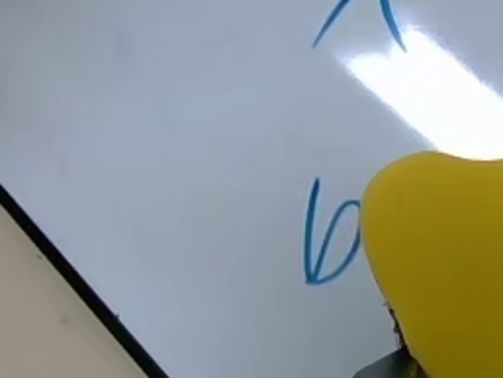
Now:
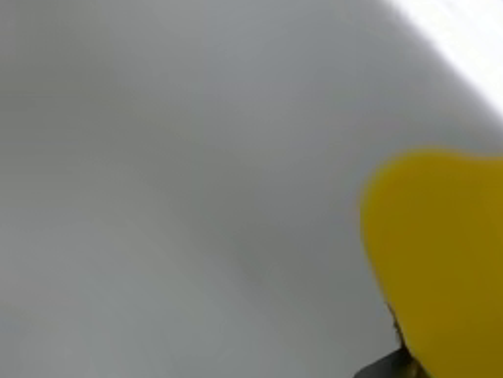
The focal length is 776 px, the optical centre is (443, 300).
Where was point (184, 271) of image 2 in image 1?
[106, 84]
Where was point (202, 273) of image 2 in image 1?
[116, 84]
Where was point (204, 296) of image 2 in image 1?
[117, 96]
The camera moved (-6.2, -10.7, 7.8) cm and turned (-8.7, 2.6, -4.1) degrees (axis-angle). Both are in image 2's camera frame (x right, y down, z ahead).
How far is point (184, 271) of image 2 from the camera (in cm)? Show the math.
Same point in image 1: (106, 84)
Lens distortion: small
Corrected for the turn = (106, 84) rotated by (8.7, -2.6, 4.1) degrees = (64, -83)
Shift in y = -83 − 271 = -354 px
Pixels from centre = -83 − 300 = -383 px
Depth = (focal length × move down − pixels from centre × move ahead) ÷ shift = (776 × (-10.7) − (-383) × 7.8) ÷ (-354) = (-8303.2 − (-2987.4)) ÷ (-354) = -5315.8 ÷ (-354) = 15.0 cm
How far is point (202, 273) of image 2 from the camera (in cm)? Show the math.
Same point in image 1: (116, 84)
Lens distortion: small
Corrected for the turn = (116, 84) rotated by (8.7, -2.6, 4.1) degrees = (75, -82)
Shift in y = -82 − 273 = -355 px
Pixels from centre = -82 − 300 = -382 px
Depth = (focal length × move down − pixels from centre × move ahead) ÷ shift = (776 × (-10.7) − (-382) × 7.8) ÷ (-355) = (-8303.2 − (-2979.6)) ÷ (-355) = -5323.6 ÷ (-355) = 15.0 cm
